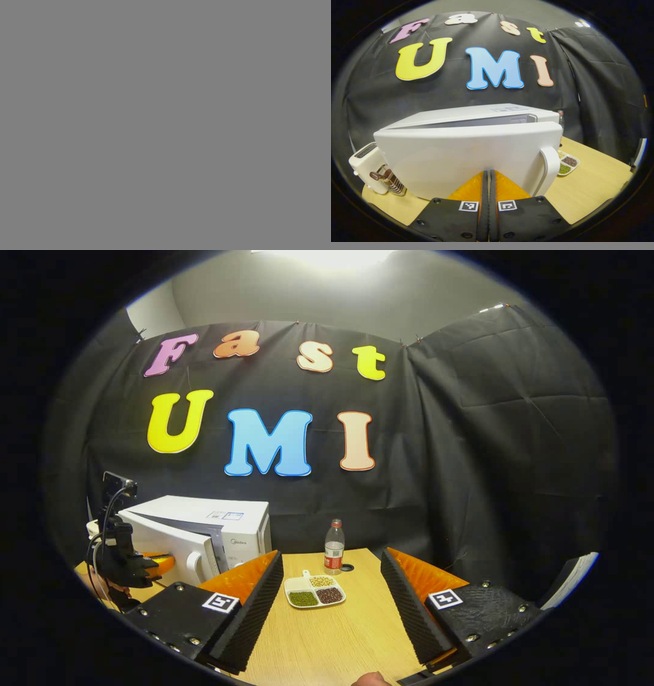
Question: If you stretched a string from the handle at (550, 168) straight to the surface at (430, 187), how long would it be in mm?
Answer: 193 millimeters.

Question: If you stretched a string from the surface at (500, 149) straight to the surface at (570, 71), how long would it be in mm?
Answer: 1276 millimeters.

Question: If you stretched a string from the surface at (504, 177) straight to the surface at (459, 199), how long would it be in mm?
Answer: 65 millimeters.

Question: If you stretched a string from the surface at (491, 78) straight to the surface at (455, 125), how long would it be in mm?
Answer: 487 millimeters.

Question: If I'm looking through this camera, how far away is the handle at (550, 168) in mm?
Answer: 113 millimeters.

